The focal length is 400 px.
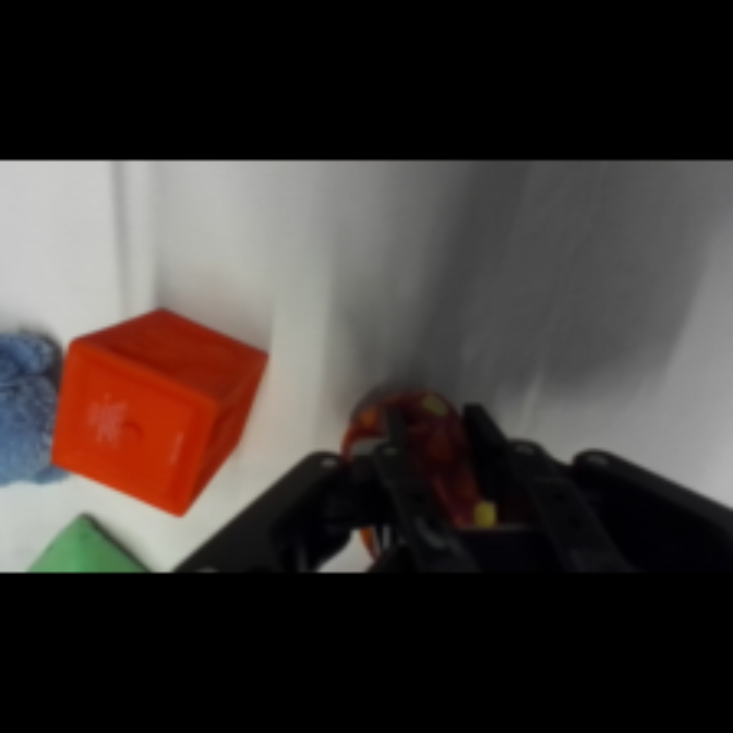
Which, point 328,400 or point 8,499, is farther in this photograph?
point 8,499

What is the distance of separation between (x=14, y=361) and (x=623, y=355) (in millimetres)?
262

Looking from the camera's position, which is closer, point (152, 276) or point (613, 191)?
point (613, 191)

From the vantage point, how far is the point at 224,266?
0.17 m

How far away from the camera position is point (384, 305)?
0.17 metres

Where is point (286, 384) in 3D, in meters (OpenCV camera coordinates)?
(-0.038, 0.006, 0.183)

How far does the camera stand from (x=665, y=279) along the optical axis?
5.89 inches

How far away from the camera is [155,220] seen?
0.549ft

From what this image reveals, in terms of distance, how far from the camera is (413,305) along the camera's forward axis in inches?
6.47

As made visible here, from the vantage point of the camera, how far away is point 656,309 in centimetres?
15.3

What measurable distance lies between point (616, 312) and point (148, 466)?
7.42 inches

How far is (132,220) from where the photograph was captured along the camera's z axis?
169 millimetres

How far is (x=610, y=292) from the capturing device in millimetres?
153

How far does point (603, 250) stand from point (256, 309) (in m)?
0.14

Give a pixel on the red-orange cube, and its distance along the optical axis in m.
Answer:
[155, 410], 0.139 m

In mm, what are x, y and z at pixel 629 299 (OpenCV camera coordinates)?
(101, -28, 153)

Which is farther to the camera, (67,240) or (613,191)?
(67,240)

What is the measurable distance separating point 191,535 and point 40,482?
0.08 m
